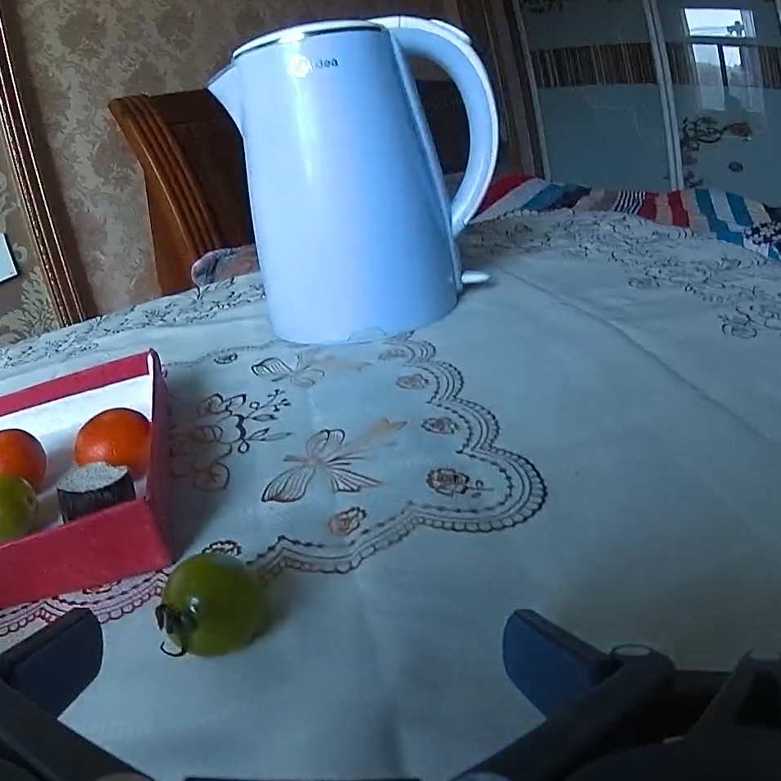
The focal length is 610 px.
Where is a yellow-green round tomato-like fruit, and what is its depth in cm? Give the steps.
Pixel: (213, 602)
Opposite edges: (161, 603), (265, 603)
Apparent size = 265 − 161 = 104 px
Physical size ≈ 3.3 cm
Distance = focal length × physical size ÷ apparent size = 610 × 3.3 ÷ 104 = 19.4 cm
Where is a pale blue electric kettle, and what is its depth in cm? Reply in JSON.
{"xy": [359, 224], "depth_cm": 39.3}
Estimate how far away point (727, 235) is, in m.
1.311
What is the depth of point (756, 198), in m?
2.378
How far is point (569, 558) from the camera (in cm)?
19.4
